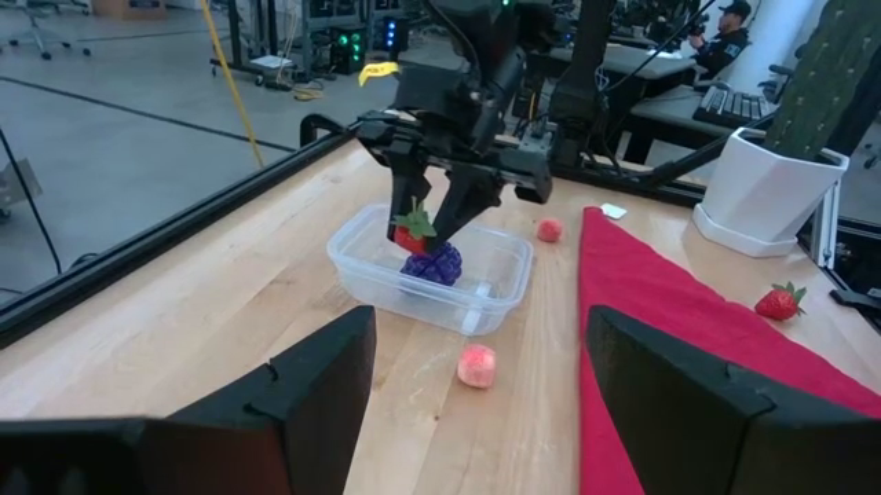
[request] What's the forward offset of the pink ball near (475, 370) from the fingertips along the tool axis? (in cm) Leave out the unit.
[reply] 17.9
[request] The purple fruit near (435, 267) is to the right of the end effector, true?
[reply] No.
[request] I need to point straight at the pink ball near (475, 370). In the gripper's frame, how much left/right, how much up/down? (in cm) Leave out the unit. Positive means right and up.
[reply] [1.2, -13.7]
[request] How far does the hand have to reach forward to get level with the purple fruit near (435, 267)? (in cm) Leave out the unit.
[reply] 27.2
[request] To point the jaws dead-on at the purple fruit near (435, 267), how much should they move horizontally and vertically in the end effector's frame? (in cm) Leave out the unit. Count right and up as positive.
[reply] [-1.9, -9.3]
